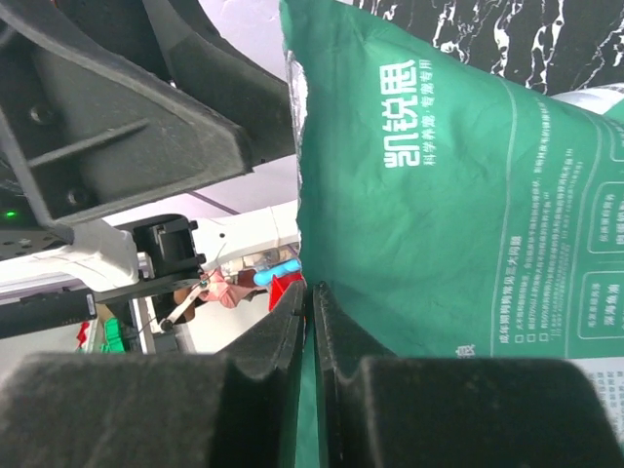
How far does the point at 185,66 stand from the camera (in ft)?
0.546

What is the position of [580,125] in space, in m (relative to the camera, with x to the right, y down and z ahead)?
(0.093, -0.039, 0.131)

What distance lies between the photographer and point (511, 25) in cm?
41.9

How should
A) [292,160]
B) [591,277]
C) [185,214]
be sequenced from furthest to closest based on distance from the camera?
[292,160], [185,214], [591,277]

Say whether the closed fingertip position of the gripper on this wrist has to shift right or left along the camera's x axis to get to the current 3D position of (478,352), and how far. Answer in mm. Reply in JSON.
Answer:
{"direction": "right", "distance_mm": 65}

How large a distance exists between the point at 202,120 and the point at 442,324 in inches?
4.29

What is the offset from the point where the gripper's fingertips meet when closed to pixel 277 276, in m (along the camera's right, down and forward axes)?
(-0.093, 0.083, 0.880)

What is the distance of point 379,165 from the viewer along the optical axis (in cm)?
12.7

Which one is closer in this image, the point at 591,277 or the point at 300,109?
the point at 300,109

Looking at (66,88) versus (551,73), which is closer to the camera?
(66,88)

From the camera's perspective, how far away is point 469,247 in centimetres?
13.8

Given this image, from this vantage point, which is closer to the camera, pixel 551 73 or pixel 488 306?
pixel 488 306

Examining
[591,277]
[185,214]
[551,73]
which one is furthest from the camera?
[185,214]

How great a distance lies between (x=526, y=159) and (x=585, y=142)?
0.073 ft

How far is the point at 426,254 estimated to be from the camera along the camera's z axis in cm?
13.7

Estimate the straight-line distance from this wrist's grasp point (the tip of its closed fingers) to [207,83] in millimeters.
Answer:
98

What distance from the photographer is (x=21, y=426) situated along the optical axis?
0.095ft

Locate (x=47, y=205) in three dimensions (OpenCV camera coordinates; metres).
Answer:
(-0.092, -0.011, 0.131)

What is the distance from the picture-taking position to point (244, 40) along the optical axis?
663 mm

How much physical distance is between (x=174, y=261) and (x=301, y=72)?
0.410 m

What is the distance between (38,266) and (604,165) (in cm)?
41.1

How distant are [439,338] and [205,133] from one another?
0.108m

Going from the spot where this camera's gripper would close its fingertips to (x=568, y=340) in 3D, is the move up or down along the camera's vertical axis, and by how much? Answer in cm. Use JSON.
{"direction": "down", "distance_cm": 2.1}

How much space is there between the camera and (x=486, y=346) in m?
0.146

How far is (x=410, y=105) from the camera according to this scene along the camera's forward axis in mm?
121

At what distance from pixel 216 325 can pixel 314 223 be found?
103.15 inches

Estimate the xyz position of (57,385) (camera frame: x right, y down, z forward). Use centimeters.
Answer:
(-2.1, 1.2, 3.1)
